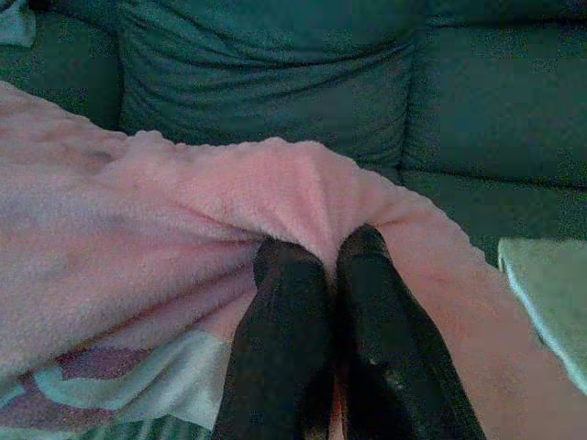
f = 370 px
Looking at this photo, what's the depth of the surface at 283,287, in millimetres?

Looks like 68 millimetres.

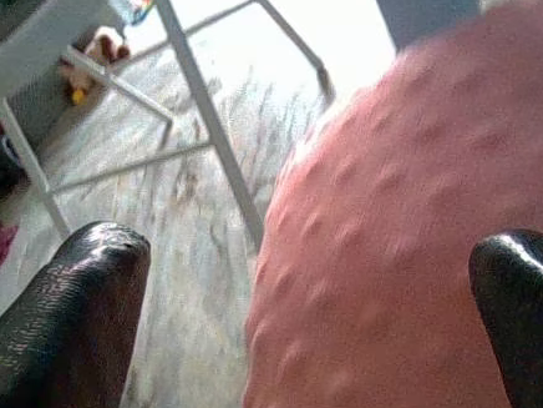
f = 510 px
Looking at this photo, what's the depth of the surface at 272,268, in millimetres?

Looks like 193 millimetres.

